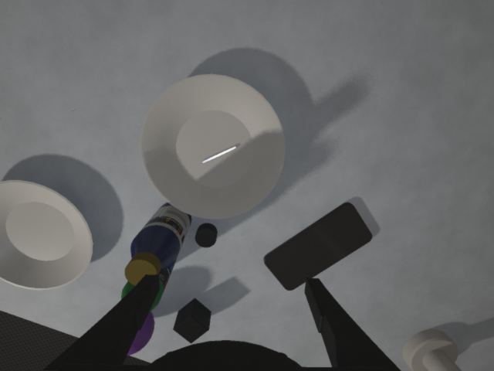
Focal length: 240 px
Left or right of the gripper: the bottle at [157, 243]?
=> Left
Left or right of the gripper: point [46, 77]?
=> Left
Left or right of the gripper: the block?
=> Left
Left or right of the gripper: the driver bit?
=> Left
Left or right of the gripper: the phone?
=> Right
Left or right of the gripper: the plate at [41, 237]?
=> Left
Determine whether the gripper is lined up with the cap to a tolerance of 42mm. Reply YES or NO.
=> NO
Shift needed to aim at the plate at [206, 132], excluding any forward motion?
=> Left by 42mm, up by 73mm
